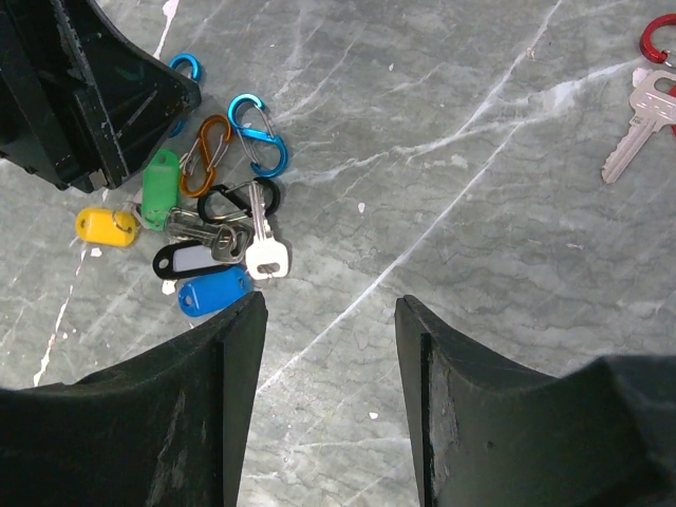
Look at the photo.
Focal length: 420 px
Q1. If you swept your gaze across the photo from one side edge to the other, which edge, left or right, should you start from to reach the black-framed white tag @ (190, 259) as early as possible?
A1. Left

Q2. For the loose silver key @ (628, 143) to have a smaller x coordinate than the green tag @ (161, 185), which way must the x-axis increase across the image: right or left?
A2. Left

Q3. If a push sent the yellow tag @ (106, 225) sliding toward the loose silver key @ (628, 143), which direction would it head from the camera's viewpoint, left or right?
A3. Right

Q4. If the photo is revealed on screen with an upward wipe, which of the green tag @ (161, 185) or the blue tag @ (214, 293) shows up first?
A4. The blue tag

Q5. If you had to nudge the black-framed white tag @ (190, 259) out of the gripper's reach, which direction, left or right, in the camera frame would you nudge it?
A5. Left

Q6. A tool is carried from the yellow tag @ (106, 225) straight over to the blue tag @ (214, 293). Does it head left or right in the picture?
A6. Right

